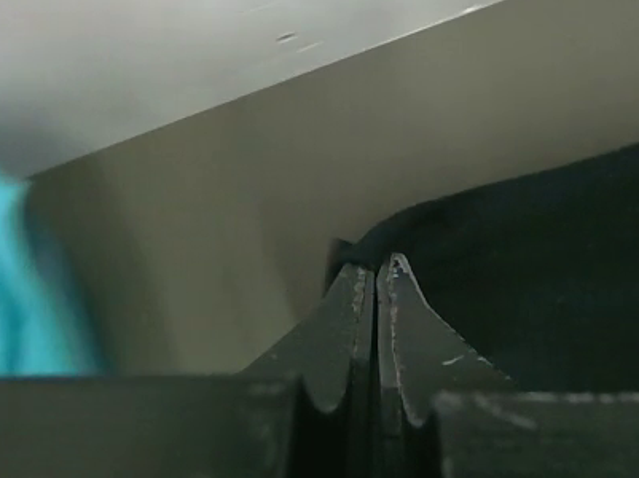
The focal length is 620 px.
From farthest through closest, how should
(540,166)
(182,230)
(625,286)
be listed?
(182,230), (540,166), (625,286)

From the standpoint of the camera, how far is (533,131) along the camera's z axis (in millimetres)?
276

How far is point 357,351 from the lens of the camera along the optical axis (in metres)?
0.091

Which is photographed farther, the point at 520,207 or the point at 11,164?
the point at 11,164

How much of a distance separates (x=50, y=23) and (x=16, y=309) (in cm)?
11.0

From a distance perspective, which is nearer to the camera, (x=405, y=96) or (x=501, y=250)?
(x=501, y=250)

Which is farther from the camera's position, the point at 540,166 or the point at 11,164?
the point at 11,164

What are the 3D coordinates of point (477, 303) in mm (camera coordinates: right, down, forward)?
(66, 27, 258)

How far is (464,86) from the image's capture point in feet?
0.940

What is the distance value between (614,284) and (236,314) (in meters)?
0.166

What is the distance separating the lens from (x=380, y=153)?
291 mm

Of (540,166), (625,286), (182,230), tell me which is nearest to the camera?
(625,286)

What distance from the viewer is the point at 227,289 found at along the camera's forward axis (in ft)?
0.976

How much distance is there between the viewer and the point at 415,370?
8.2cm

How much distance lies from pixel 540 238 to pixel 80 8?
19.8 cm

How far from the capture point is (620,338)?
0.243 metres

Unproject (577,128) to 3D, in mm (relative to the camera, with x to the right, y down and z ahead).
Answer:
(118, -50, 272)

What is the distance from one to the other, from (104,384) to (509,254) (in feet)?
0.786

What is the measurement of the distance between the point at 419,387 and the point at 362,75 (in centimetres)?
24.5

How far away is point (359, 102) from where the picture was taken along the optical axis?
297 mm

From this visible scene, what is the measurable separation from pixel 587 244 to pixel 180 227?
0.187 metres

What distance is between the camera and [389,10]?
0.906 ft

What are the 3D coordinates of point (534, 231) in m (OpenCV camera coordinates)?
(0.091, -0.003, 0.256)
